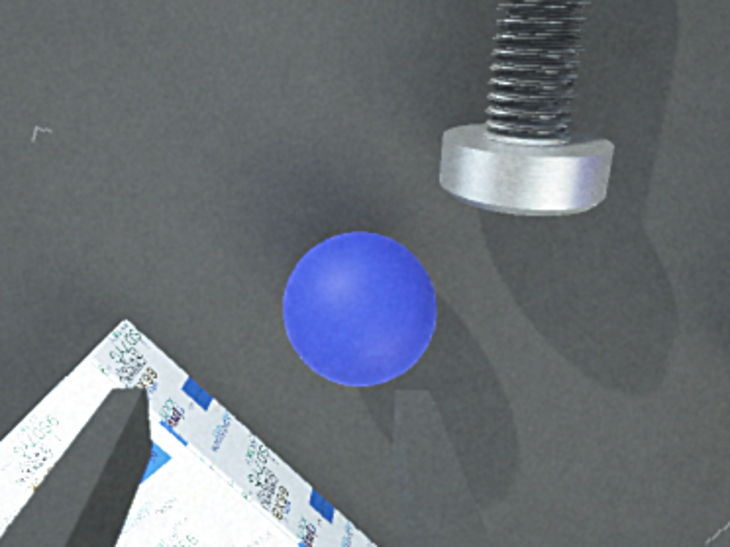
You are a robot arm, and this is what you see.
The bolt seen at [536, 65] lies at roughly 5.6in from the camera.
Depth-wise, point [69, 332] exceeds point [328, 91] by 1.4in.
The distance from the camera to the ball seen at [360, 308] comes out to 6.2in.
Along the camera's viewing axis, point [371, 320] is 6.2in out.
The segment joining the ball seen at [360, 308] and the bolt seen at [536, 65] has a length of 2.6in.
